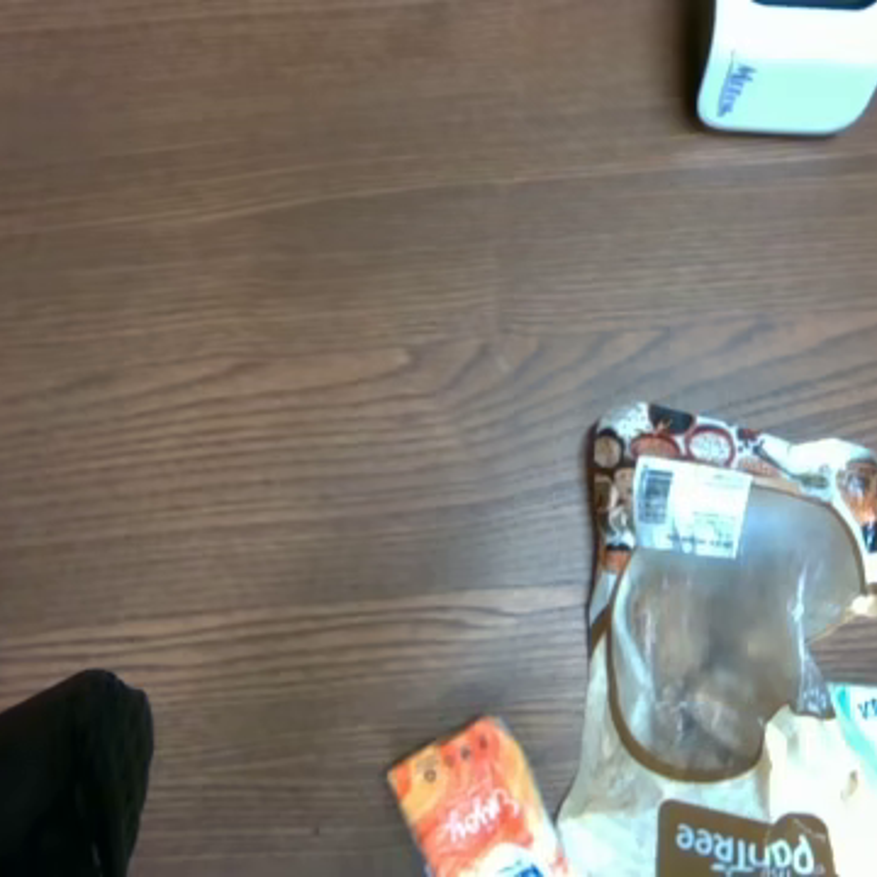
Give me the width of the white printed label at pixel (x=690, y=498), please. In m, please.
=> Somewhere near 0.047 metres.
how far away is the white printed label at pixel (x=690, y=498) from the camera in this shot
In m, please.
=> Approximately 0.326 metres.
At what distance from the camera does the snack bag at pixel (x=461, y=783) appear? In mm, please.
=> About 324 millimetres.
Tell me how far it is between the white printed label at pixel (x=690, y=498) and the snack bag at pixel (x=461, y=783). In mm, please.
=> roughly 150 millimetres
